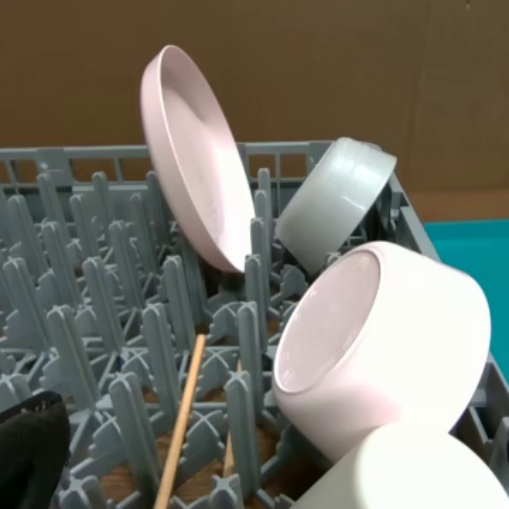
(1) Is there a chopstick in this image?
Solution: yes
